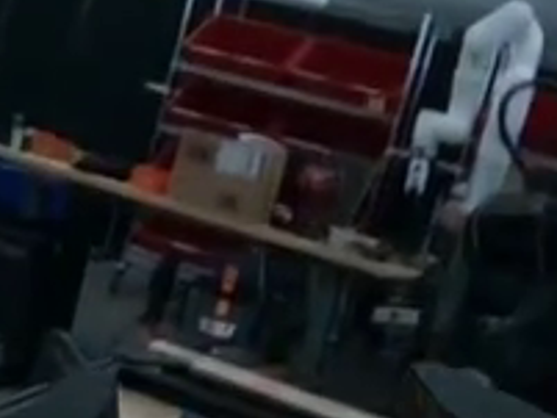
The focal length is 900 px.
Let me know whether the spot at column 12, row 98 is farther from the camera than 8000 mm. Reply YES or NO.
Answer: NO.
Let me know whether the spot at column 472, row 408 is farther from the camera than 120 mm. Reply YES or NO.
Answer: NO.
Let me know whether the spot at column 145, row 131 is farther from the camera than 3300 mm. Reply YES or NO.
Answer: YES.
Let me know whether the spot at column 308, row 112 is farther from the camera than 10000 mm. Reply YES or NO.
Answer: NO.
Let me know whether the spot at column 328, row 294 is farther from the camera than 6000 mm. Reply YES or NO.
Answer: NO.
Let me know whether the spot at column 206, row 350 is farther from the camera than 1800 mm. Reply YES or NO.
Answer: YES.
